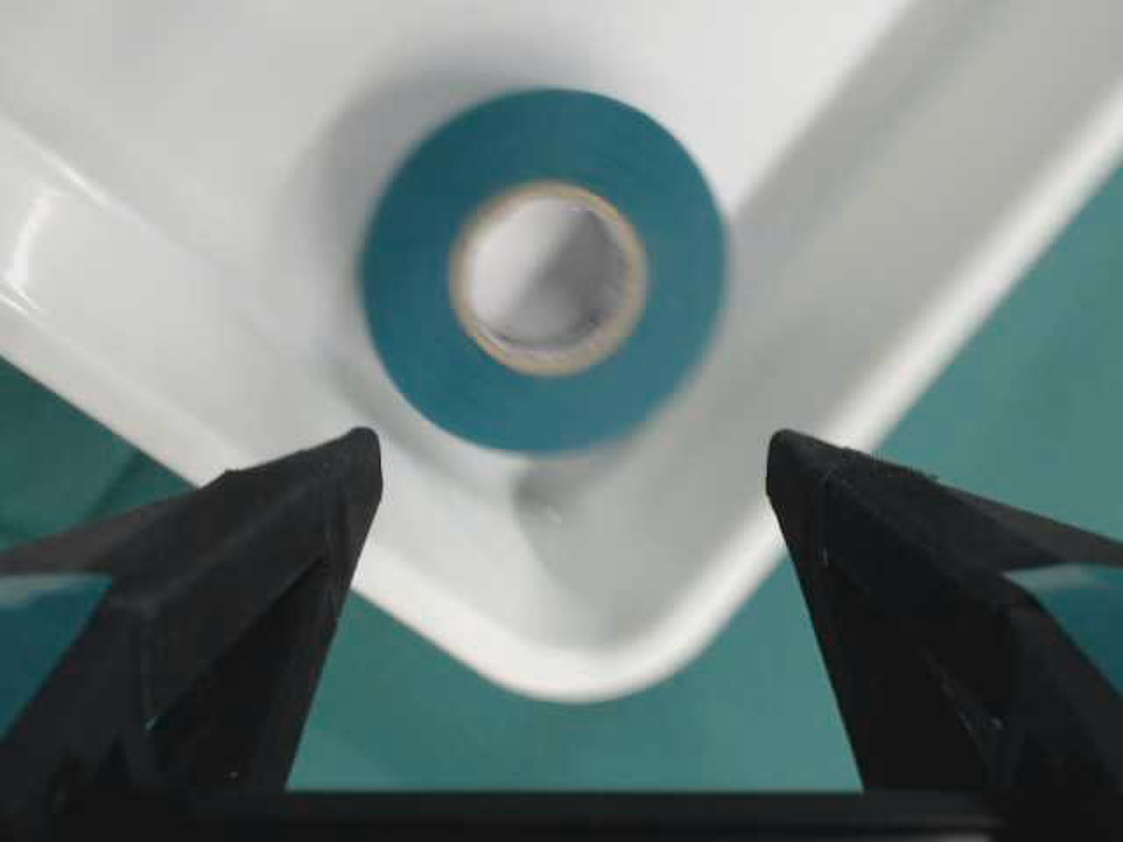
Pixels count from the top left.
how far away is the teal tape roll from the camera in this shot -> 21.0 centimeters
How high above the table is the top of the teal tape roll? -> 1.9 centimeters
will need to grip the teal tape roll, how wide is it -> 7.0 centimeters
